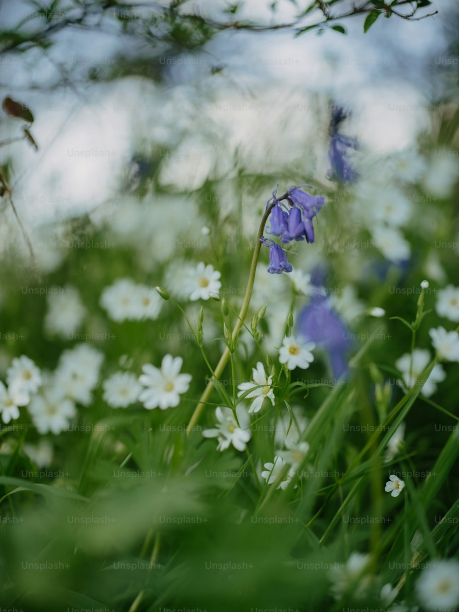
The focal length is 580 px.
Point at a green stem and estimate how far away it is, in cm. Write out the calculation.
Position in the image: (236, 326)
Opposite edges: (188, 434), (280, 197)
Size in the image = √((280 − 188)² + (434 − 197)²) = 254 px
Real size ≈ 12.5 cm
Depth = focal length × real size / size in the image = 580 × 12.5 / 254 = 28.5 cm
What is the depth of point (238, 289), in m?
0.41
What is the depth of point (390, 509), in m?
0.35
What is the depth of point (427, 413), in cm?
40.9
